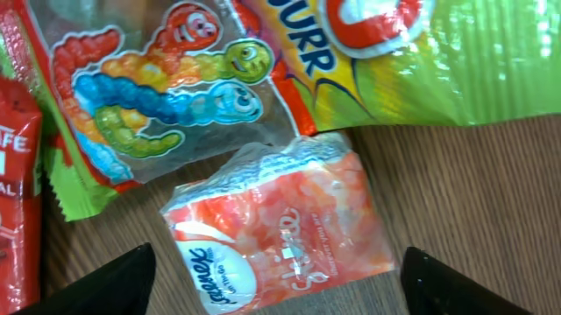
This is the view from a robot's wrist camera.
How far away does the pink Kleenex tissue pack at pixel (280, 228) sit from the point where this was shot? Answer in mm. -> 93
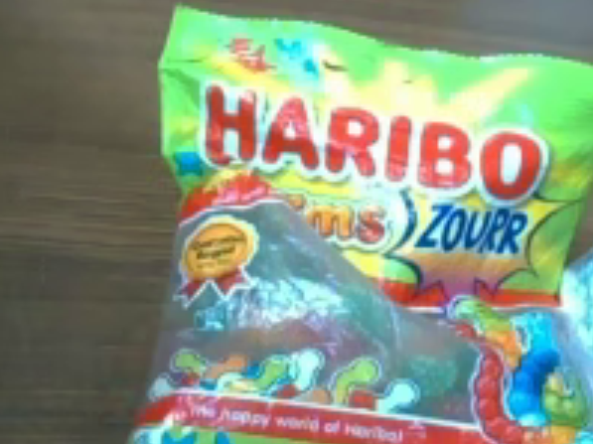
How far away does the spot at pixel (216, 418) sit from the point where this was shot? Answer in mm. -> 235
